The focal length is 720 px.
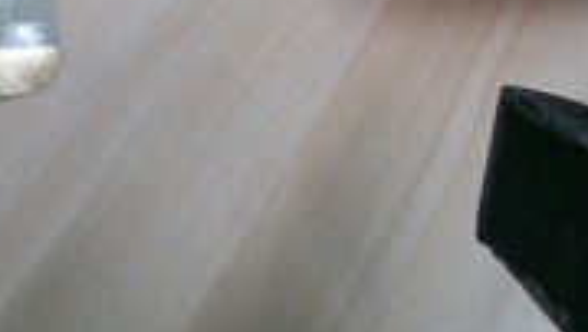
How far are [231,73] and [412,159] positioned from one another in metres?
0.040

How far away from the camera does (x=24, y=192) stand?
131 mm

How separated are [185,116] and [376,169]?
3.9cm

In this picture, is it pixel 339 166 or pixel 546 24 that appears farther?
pixel 546 24

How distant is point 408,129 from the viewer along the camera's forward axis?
0.501 feet

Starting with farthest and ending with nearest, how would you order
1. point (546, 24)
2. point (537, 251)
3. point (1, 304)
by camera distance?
1. point (546, 24)
2. point (1, 304)
3. point (537, 251)

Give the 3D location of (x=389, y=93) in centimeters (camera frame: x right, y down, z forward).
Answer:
(1.9, -1.5, 15.5)

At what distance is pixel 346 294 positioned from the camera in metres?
0.138

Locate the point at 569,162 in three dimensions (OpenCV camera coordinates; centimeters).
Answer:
(3.0, -0.1, 8.8)

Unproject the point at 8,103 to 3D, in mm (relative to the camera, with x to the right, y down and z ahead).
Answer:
(-57, -12, 136)

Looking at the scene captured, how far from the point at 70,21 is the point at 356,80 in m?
0.062

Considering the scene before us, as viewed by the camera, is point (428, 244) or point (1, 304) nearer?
point (1, 304)

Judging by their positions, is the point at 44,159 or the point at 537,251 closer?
the point at 537,251

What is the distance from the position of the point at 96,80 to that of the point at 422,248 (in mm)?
71

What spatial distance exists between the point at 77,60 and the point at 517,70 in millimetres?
94

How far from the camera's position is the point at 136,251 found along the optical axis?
132 mm

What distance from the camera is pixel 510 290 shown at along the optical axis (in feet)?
0.473

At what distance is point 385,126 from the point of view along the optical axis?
152 millimetres

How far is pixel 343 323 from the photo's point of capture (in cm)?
13.6

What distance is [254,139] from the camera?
14.5 centimetres

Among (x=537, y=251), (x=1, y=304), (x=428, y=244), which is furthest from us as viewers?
(x=428, y=244)

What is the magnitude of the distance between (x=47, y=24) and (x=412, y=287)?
0.089 meters

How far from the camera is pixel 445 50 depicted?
0.162 metres
